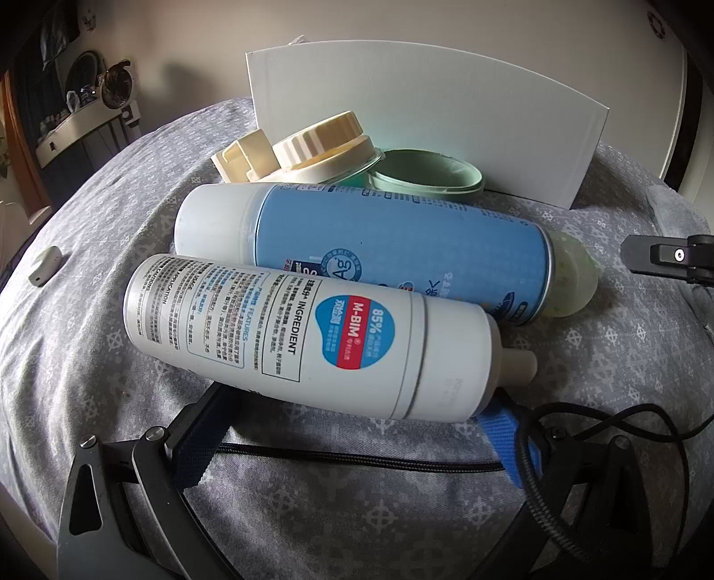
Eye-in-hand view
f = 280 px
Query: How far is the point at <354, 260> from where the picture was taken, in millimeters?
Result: About 93 millimeters.
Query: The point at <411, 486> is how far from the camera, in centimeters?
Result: Its depth is about 8.4 centimeters.
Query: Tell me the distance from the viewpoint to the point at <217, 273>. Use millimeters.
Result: Depth: 81 millimeters.
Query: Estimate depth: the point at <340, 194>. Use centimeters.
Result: Looks like 9.7 centimeters.
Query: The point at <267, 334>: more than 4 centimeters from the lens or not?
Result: yes
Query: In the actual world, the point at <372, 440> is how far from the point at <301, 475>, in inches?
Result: Straight line: 1.2 inches.
